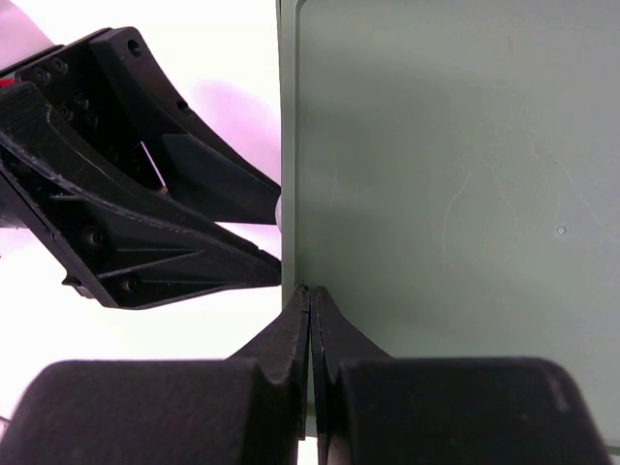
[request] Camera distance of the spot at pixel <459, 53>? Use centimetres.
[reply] It's about 13.0cm away.
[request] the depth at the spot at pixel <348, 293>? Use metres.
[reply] Looks like 0.149m.
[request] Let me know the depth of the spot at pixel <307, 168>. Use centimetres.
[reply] That's 14.4cm.
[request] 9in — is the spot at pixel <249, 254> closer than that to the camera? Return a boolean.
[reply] True
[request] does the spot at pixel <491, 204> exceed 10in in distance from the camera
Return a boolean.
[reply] False
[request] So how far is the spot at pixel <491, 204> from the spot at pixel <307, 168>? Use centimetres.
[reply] Around 6.8cm, point to point.
